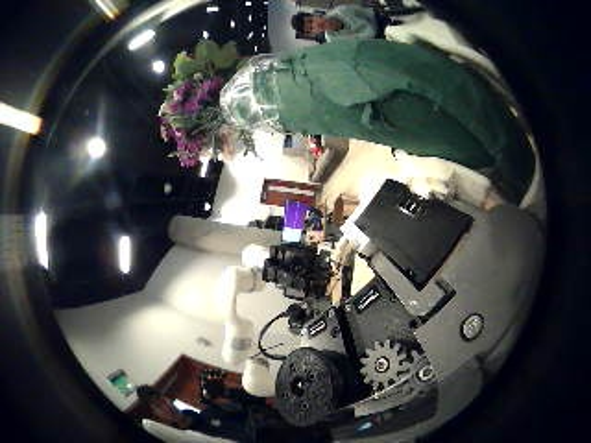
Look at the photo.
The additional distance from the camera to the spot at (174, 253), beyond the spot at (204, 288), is 0.55 m.
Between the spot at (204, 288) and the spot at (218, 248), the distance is 0.87 m.
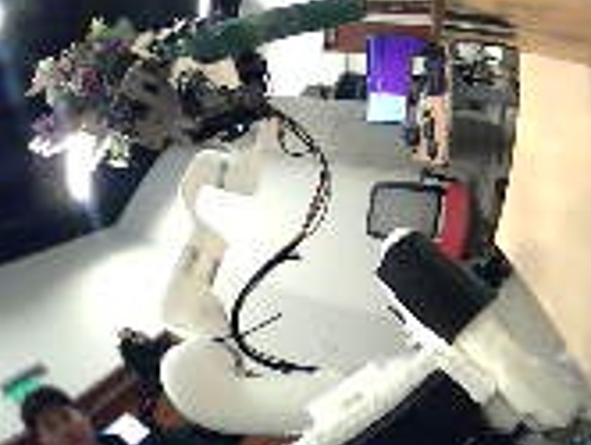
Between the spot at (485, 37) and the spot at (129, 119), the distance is 0.42 m.
